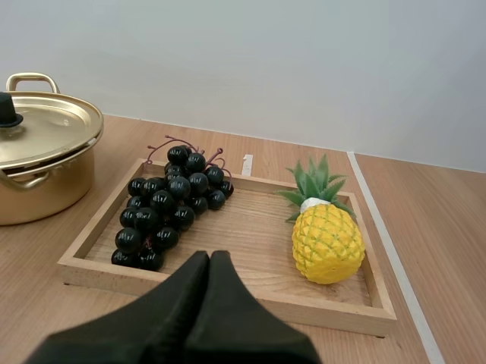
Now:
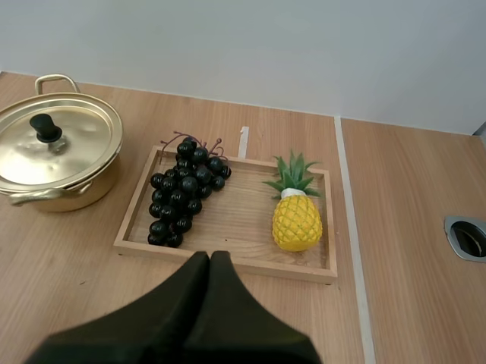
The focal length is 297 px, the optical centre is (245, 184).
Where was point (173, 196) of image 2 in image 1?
[156, 198]
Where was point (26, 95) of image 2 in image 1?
hidden
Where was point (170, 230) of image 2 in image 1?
[146, 246]
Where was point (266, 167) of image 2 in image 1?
[278, 187]
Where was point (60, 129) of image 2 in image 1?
[21, 116]
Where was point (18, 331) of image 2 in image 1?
out of view
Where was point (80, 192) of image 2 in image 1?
[27, 185]
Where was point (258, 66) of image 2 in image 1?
[264, 90]
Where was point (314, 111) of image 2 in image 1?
[324, 145]
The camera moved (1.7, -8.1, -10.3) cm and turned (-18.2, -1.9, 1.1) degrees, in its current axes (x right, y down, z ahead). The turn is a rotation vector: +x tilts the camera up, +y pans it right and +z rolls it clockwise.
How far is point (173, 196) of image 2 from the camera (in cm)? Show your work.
Match in image 1: (156, 198)
Lens distortion: small
With the camera's turn undone = (156, 198) rotated by (18.2, 1.9, -1.1) degrees = (163, 104)
Disparity in y = 104 − 196 = -92 px
Pixels from centre = 104 − 184 = -80 px
Depth = (focal length × move down − pixels from centre × move ahead) ÷ disparity = (297 × (-8.1) − (-80) × (-10.3)) ÷ (-92) = (-2405.7 − 824) ÷ (-92) = -3229.7 ÷ (-92) = 35.1 cm
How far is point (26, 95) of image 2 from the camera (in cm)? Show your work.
Match in image 1: hidden, so can't triangulate
Depth ≈ 50.4 cm
